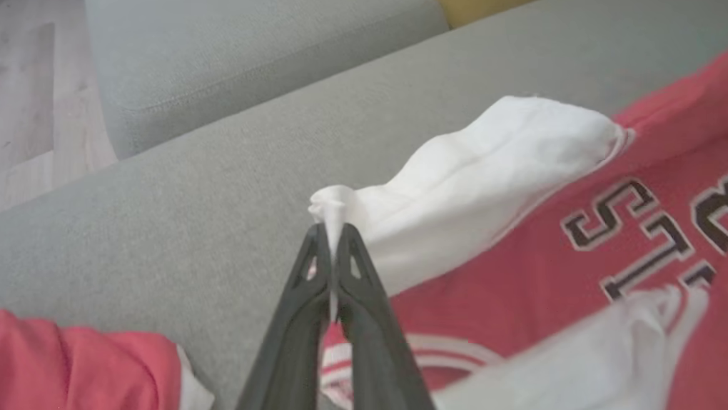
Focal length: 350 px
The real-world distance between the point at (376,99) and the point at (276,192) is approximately 133 millimeters.
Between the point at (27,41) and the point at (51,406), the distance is 2123 millimeters.
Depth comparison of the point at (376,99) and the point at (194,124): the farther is the point at (194,124).
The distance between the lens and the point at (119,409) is 136 millimeters.
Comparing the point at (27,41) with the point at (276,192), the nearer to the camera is the point at (276,192).
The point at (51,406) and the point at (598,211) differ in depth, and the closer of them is the point at (51,406).
